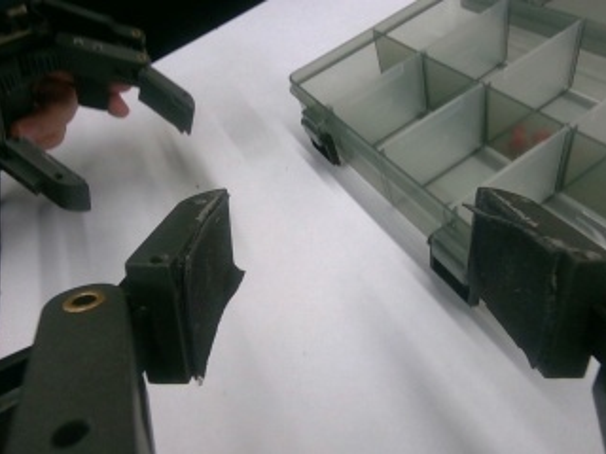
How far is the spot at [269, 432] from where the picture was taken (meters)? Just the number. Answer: 0.169
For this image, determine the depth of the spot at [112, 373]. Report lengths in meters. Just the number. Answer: 0.055
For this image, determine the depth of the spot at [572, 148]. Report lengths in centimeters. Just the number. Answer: 16.8
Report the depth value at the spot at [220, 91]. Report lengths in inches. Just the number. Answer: 14.0
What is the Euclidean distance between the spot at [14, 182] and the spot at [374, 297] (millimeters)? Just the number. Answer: 349
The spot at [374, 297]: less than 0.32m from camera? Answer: yes
